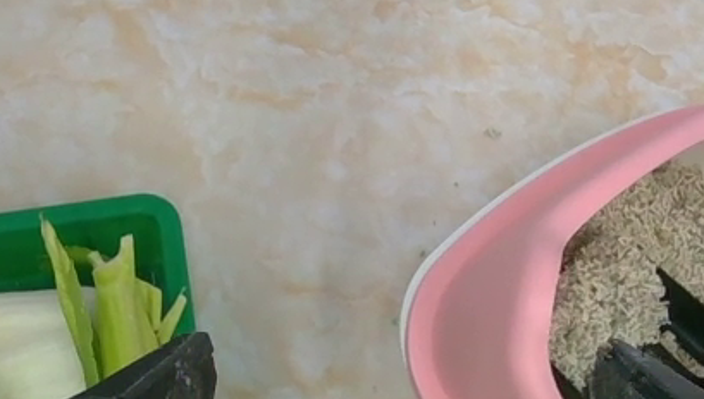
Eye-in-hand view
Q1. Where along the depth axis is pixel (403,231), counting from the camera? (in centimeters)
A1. approx. 47.3 centimeters

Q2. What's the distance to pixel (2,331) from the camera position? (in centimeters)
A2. approx. 34.6 centimeters

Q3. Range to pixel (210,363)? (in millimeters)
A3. approx. 150 millimeters

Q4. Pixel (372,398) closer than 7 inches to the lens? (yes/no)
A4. no

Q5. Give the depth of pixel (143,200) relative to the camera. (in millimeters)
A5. approx. 395 millimeters

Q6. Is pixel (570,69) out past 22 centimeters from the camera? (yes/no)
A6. yes

